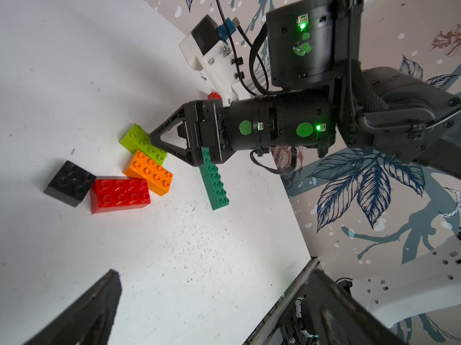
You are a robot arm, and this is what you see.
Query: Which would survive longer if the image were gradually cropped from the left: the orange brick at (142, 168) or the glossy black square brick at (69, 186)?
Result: the orange brick
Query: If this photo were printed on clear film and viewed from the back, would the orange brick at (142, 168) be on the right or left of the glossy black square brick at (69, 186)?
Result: left
